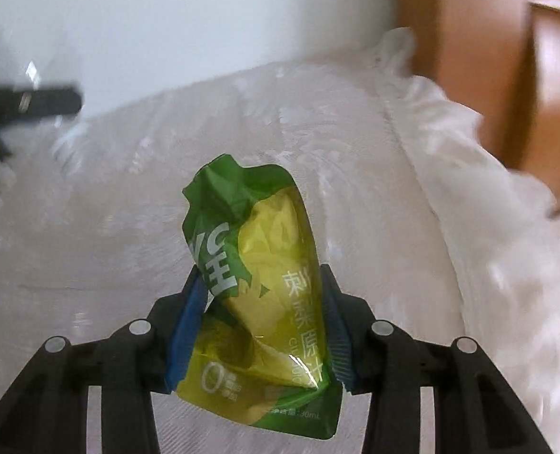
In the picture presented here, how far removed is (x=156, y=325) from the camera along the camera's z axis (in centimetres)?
7.9

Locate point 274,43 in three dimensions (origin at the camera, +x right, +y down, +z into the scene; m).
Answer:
(-0.003, -0.223, 0.309)

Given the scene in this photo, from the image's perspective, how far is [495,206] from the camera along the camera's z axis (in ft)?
0.486

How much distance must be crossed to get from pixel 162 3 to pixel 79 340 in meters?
0.362

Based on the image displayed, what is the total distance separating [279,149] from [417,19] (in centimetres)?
20.3

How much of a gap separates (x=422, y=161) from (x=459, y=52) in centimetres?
13.6

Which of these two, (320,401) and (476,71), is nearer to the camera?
(320,401)

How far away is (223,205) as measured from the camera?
9.9 centimetres

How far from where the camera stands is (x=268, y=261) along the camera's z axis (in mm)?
94

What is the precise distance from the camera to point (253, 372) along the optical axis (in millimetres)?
87

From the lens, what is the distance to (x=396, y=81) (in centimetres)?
26.0

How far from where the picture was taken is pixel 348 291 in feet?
0.563

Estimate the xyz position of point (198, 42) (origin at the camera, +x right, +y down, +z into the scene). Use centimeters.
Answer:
(-9.8, -22.5, 29.8)

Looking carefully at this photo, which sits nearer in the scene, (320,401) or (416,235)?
(320,401)

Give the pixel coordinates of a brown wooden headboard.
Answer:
(523, 53)

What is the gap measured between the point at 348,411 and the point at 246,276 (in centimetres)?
10.9

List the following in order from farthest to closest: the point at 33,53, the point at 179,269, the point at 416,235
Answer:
1. the point at 33,53
2. the point at 179,269
3. the point at 416,235

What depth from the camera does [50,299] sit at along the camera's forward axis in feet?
0.682
